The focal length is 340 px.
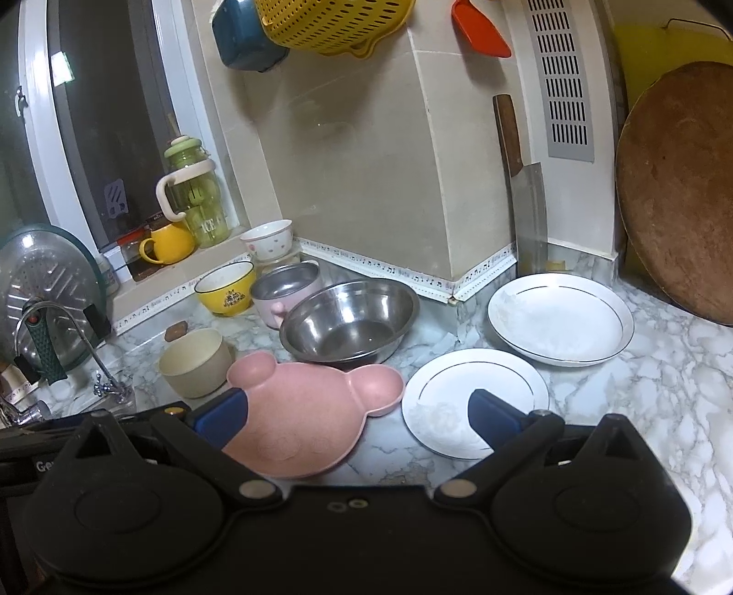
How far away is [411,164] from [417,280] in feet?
0.552

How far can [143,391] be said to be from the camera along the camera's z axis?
0.496 metres

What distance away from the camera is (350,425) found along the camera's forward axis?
1.135ft

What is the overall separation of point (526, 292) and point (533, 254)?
0.255 feet

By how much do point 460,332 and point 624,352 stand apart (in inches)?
9.06

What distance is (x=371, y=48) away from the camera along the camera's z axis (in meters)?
0.315

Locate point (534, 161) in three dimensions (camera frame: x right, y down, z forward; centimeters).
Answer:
(28.4, -24.5, 46.6)

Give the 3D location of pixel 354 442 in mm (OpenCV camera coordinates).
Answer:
(-5, 125, 310)

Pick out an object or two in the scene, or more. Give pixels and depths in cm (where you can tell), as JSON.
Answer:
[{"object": "cream bowl", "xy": [195, 361]}, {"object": "deeper white plate", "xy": [561, 317], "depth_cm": 43.0}, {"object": "round wooden board", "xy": [677, 192]}, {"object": "flat white plate", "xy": [446, 393], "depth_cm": 36.7}, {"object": "pink bear-shaped plate", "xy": [311, 412], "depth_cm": 38.4}, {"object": "steel bowl", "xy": [350, 320], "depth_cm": 52.5}]

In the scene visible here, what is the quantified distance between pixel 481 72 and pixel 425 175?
0.583 feet

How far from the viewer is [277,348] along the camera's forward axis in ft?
1.709

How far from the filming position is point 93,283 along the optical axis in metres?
0.520

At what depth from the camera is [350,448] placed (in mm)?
304

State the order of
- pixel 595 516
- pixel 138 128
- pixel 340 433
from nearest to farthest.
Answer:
pixel 595 516, pixel 340 433, pixel 138 128

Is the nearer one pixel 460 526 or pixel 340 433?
pixel 460 526

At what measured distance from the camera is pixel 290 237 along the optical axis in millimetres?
670

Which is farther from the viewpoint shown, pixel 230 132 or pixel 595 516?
pixel 230 132

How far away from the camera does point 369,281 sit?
20.50 inches
